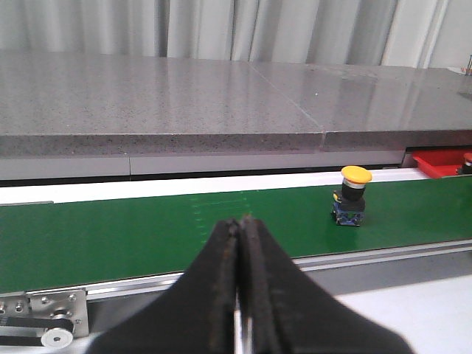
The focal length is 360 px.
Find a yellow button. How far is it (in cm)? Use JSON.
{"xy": [356, 175], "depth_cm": 46.2}
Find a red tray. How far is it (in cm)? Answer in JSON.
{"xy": [438, 164], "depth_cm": 82.5}
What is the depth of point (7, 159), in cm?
60.3
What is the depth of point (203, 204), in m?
0.500
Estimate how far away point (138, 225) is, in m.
0.448
